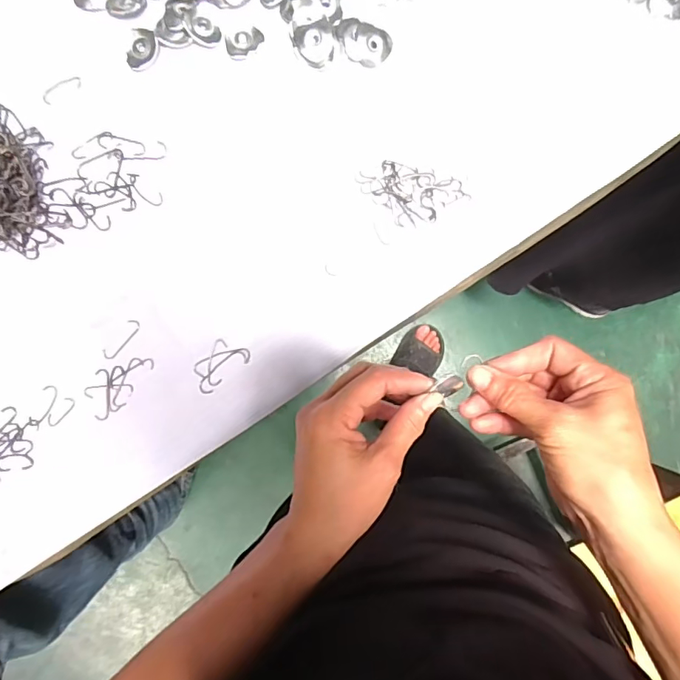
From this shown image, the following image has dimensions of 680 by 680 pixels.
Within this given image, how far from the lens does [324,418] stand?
0.275m

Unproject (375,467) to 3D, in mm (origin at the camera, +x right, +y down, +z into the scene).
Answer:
(20, 72, 272)

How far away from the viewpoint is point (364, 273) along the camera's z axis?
0.440 meters

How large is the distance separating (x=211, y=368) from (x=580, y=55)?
1.506ft

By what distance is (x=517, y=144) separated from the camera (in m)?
0.453

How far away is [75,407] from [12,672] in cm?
104.0

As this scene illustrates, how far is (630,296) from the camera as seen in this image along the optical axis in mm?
982

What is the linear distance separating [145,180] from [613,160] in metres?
0.430

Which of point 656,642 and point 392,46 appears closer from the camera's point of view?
point 656,642

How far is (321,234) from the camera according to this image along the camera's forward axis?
0.438 metres

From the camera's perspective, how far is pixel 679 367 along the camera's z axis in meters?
1.274

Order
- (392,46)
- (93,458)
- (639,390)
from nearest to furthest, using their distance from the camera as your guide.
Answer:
(93,458), (392,46), (639,390)

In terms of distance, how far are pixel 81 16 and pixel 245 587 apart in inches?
20.11

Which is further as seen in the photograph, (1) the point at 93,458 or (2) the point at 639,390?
(2) the point at 639,390

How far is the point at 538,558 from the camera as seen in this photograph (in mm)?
341

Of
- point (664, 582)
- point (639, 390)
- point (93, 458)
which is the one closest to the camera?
point (664, 582)

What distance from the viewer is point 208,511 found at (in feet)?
3.970

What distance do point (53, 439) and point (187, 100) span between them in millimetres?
325

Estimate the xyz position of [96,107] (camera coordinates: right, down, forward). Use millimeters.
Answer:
(-223, -213, 443)

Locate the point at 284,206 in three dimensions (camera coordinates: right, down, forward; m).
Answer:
(-0.050, -0.121, 0.438)

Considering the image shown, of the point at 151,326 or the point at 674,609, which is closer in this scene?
the point at 674,609

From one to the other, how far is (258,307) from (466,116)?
0.872 ft

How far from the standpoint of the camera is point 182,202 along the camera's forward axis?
1.435 feet
